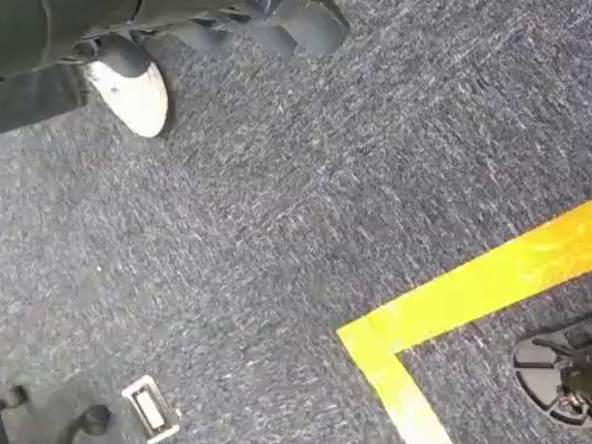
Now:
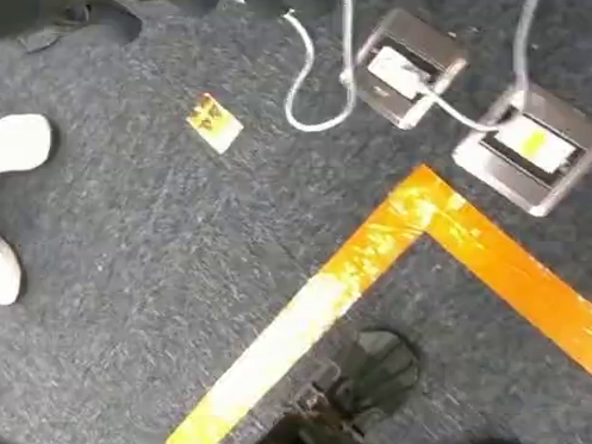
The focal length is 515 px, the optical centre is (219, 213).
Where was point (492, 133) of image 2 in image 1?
out of view
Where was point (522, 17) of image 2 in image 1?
out of view
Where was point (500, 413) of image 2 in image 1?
out of view
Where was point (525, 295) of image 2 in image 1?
out of view
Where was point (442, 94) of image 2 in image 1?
out of view
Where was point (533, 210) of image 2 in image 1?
out of view
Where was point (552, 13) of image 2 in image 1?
out of view
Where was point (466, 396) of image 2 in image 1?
out of view
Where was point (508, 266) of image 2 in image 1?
out of view
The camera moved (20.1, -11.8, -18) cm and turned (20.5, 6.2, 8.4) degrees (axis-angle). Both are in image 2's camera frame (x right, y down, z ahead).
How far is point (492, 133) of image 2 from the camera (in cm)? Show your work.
Match in image 1: out of view, so can't triangulate
Depth by eye ~ 47.6 cm
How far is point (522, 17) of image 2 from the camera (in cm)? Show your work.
Match in image 1: out of view, so can't triangulate
Depth by eye ~ 48.2 cm
